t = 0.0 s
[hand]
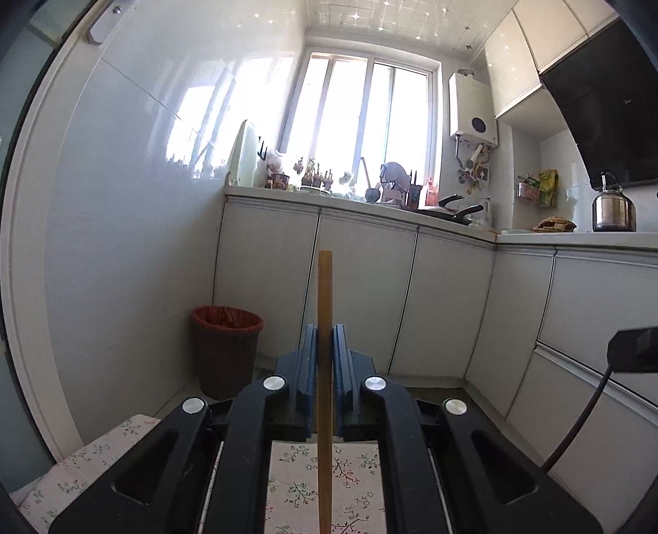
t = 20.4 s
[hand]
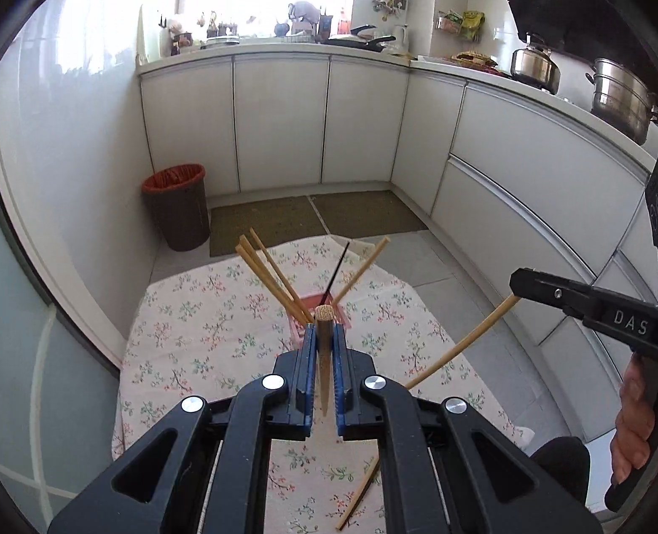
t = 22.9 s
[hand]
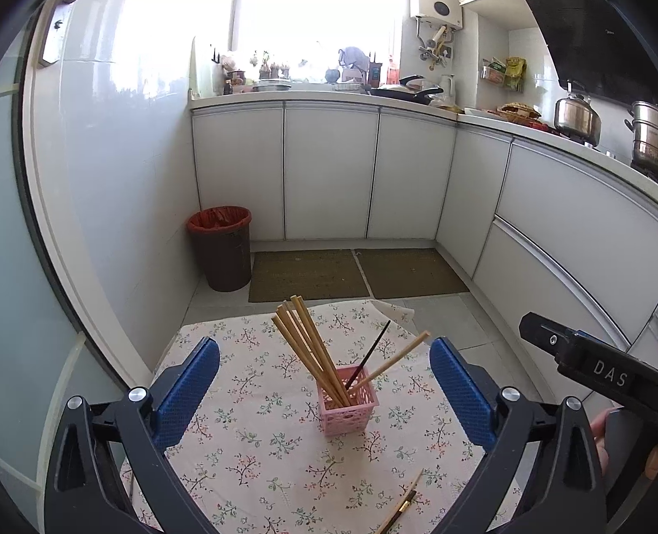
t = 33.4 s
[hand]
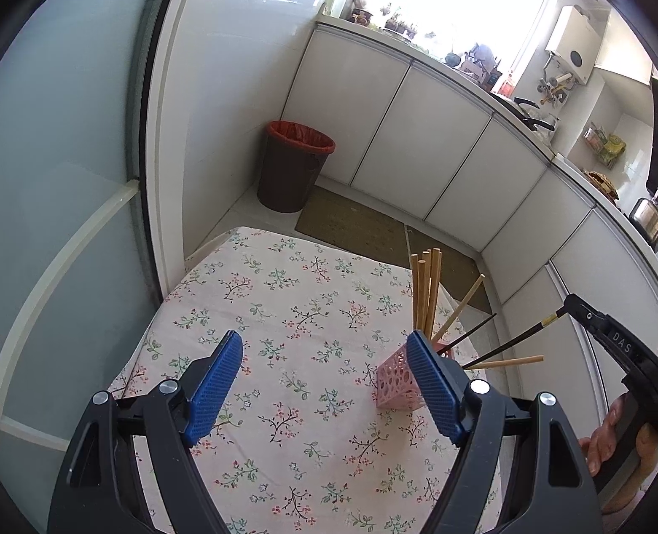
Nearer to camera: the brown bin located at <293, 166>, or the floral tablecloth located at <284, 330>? The floral tablecloth
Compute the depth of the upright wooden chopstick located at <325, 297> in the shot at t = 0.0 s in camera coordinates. 5.1 in
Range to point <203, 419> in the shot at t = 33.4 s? 2.6 in
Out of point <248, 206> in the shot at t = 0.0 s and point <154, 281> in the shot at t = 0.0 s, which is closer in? Point <154, 281> in the shot at t = 0.0 s
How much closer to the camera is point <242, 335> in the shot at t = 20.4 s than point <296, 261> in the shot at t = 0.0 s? 23.0 in
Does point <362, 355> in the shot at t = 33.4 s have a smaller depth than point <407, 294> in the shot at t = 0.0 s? Yes
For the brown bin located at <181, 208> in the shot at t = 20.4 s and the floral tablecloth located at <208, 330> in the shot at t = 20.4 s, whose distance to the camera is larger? The brown bin
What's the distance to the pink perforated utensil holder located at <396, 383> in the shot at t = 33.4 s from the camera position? 12.2 in
